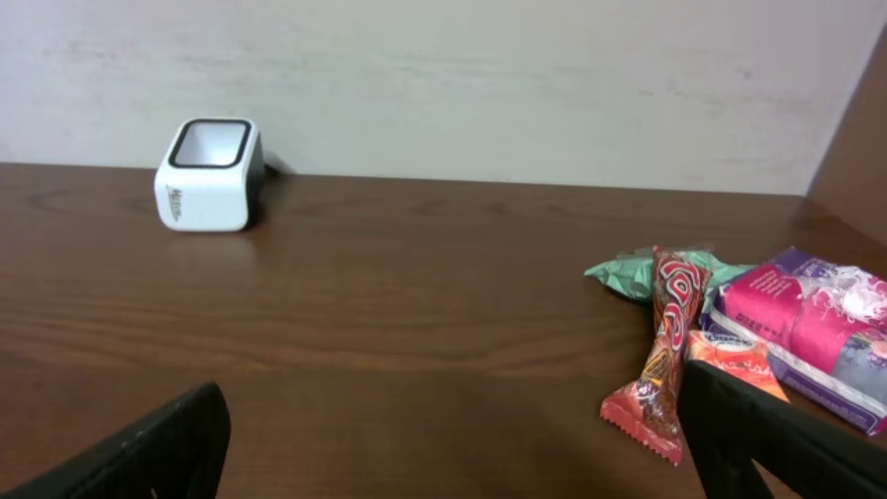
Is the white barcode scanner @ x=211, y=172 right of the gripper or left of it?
left
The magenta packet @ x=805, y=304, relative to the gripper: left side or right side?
right
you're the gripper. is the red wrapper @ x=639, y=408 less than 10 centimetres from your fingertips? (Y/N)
N
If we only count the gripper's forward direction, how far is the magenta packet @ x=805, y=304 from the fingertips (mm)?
approximately 206 millimetres
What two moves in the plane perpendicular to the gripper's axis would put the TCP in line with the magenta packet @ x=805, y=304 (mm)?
right by 263 millimetres; down by 100 millimetres
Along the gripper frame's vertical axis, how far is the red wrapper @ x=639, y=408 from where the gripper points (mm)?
down by 136 millimetres
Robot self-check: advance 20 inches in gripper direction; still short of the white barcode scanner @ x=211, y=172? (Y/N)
N
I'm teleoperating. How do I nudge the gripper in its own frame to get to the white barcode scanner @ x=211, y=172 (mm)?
left by 220 millimetres; down by 41 millimetres; forward by 344 millimetres
